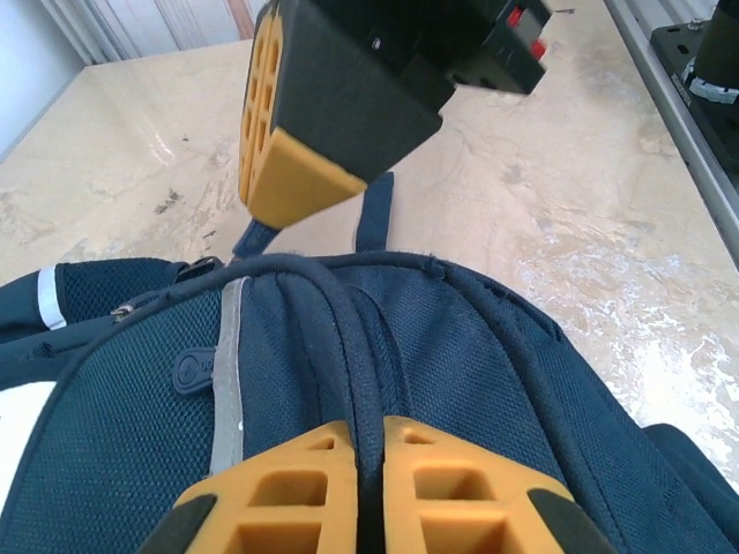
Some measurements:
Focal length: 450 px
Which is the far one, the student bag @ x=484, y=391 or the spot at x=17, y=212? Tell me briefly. The spot at x=17, y=212, I'd say.
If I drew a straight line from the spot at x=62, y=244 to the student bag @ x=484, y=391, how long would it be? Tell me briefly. ~44.0 centimetres
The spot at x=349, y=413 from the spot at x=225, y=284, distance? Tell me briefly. Straight line: 7.8 centimetres.
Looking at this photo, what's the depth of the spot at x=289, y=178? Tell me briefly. It's roughly 14.1 centimetres from the lens.
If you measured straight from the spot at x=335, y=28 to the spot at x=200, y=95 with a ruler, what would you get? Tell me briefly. My estimate is 48.3 centimetres.
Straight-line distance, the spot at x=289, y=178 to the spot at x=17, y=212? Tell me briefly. Best guess: 46.8 centimetres.
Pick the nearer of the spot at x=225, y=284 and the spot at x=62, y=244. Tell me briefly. The nearer one is the spot at x=225, y=284.
